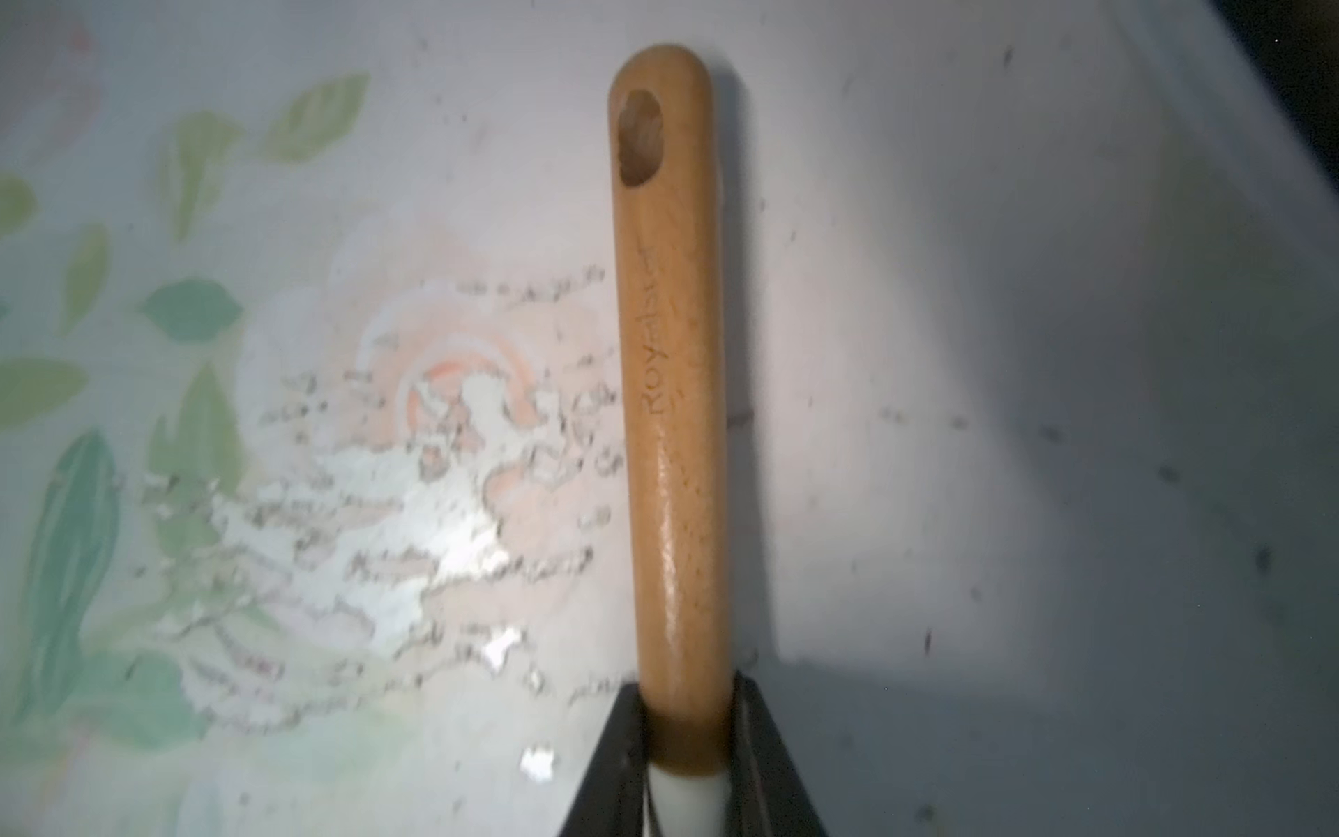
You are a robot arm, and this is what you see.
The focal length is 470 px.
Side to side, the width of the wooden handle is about 0.018m.
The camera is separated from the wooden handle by 0.080m.
